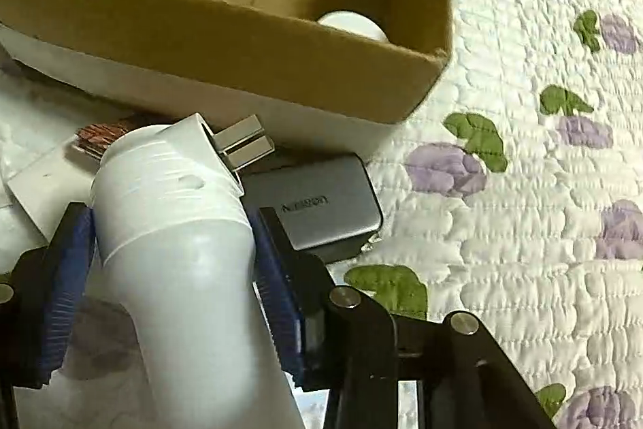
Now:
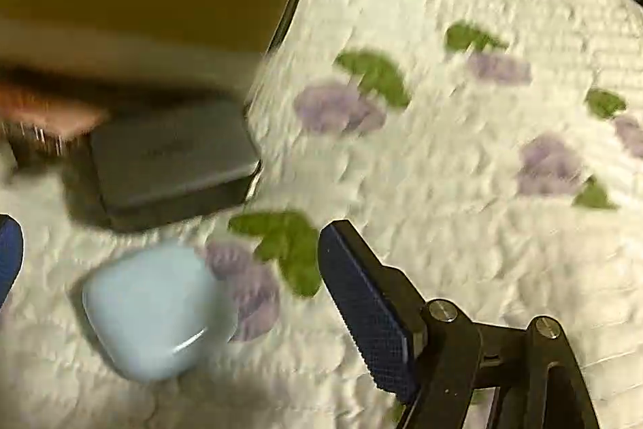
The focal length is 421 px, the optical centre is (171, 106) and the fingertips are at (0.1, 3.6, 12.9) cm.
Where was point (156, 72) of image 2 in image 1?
[288, 129]
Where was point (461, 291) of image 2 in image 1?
[540, 346]
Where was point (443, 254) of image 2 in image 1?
[529, 312]
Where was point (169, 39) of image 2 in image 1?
[304, 102]
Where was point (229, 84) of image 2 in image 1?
[356, 146]
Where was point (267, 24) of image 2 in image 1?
[405, 101]
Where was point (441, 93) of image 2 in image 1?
[535, 157]
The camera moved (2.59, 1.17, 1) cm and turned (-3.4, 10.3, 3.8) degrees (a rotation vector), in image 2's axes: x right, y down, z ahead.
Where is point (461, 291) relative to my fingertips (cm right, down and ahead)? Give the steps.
Same point in image 1: (540, 346)
Lens distortion: too large to triangulate
Depth: about 11.6 cm
Right of the camera: about 10.6 cm
Down from the camera: about 6.8 cm
From the fingertips = (right, down, depth) - fingertips = (10.6, 6.8, 11.6) - (0.1, 3.6, 12.9) = (10.5, 3.2, -1.3) cm
Between the fingers? no
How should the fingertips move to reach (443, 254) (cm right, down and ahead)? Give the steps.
Same point in image 1: (529, 312)
Lens distortion: too large to triangulate
Depth: about 12.9 cm
Right of the camera: about 10.4 cm
Down from the camera: about 5.7 cm
From the fingertips = (right, down, depth) - fingertips = (10.4, 5.7, 12.9) - (0.1, 3.6, 12.9) = (10.3, 2.1, 0.0) cm
Between the fingers? no
